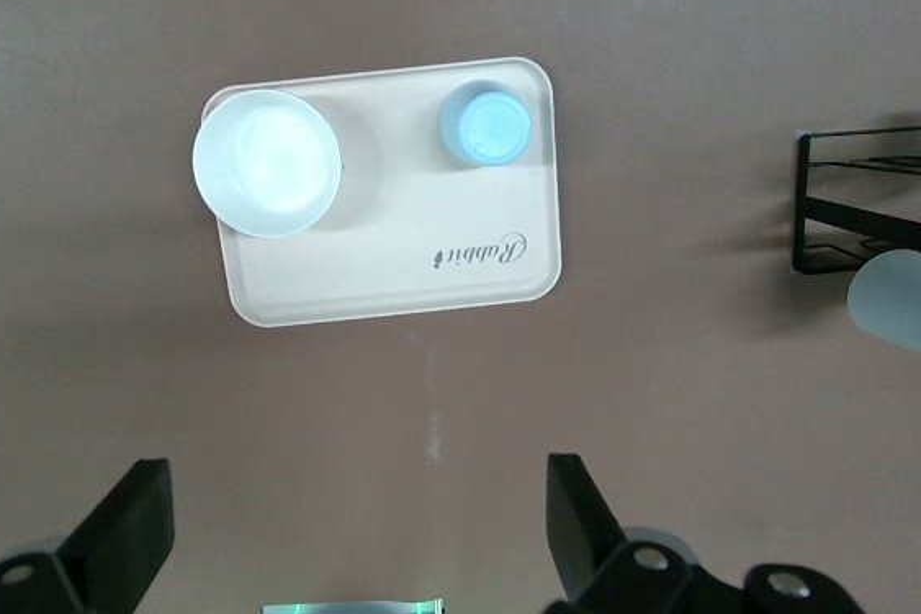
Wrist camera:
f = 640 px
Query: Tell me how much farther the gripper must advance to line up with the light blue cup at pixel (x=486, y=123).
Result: 324 millimetres
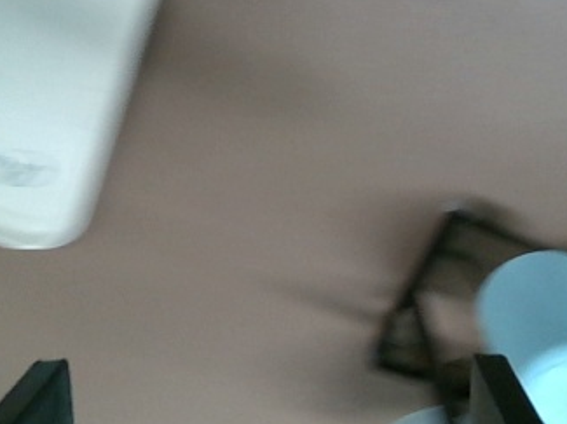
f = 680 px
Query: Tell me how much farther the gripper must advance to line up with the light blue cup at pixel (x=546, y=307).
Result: 178 millimetres
